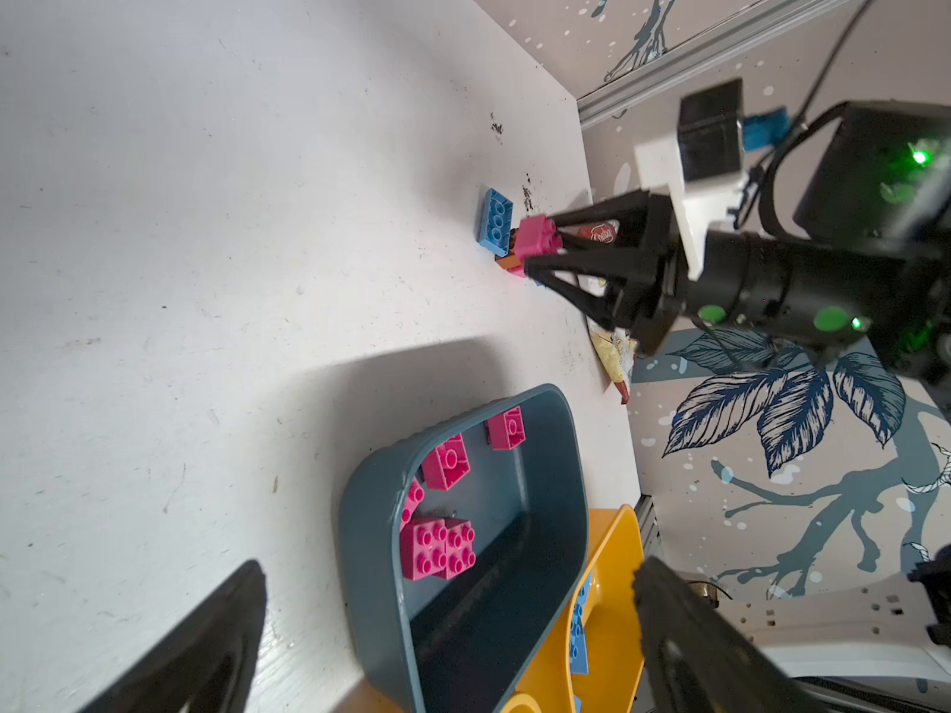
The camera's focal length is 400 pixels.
Are the gripper fingertips closer than 110 mm to the dark teal tray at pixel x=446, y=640? (yes/no)
No.
